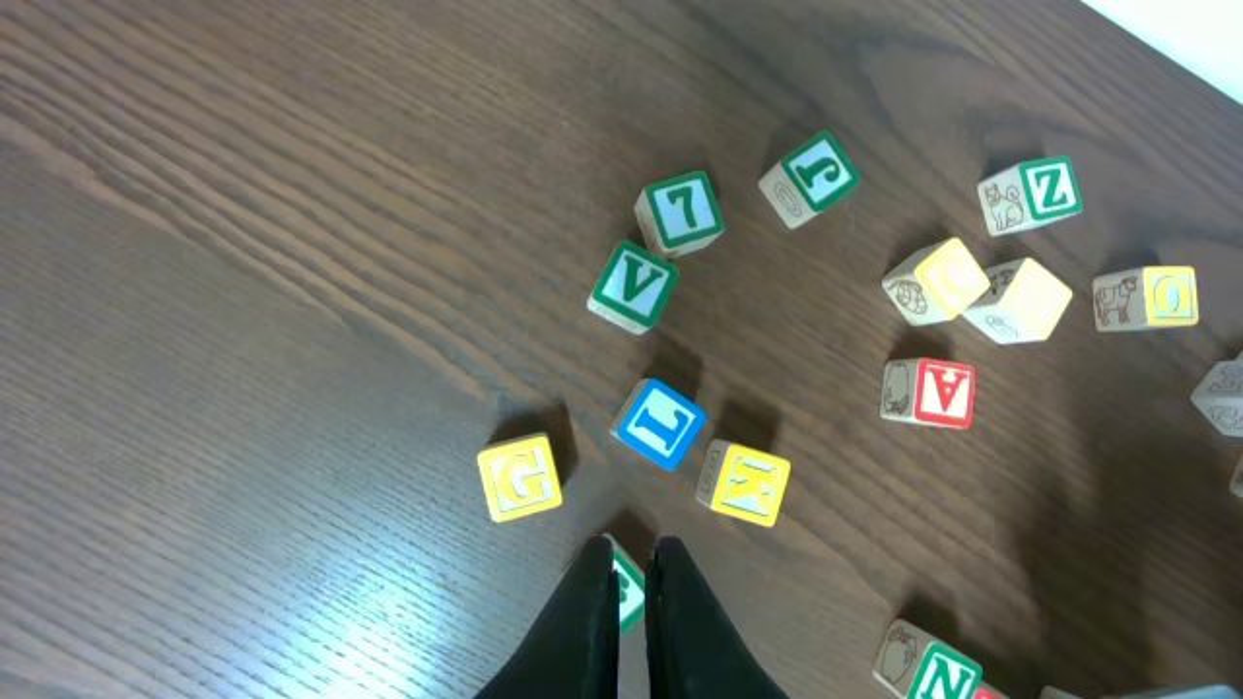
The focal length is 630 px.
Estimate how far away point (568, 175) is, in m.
0.30
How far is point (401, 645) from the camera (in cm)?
28.0
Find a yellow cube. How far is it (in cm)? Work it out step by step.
Position in the image: (515, 463)
Endpoints: (510, 442), (528, 514)
Apparent span = sqrt((528 - 510)**2 + (514 - 442)**2) = 74 px
True span ~ 3.1 cm
Distance from the camera = focal length * true span / apparent span = 630 * 3.1 / 74 = 26.4 cm
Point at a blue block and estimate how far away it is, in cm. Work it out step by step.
Position in the image: (657, 426)
Endpoints: (627, 403), (693, 444)
Apparent span = sqrt((693 - 627)**2 + (444 - 403)**2) = 78 px
True span ~ 3.4 cm
Distance from the camera = focal length * true span / apparent span = 630 * 3.4 / 78 = 27.5 cm
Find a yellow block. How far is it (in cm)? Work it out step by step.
Position in the image: (1172, 301)
Endpoints: (1170, 266), (1170, 325)
Apparent span = 325 - 266 = 59 px
True span ~ 2.9 cm
Distance from the camera = focal length * true span / apparent span = 630 * 2.9 / 59 = 31.0 cm
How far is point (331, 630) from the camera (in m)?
0.28
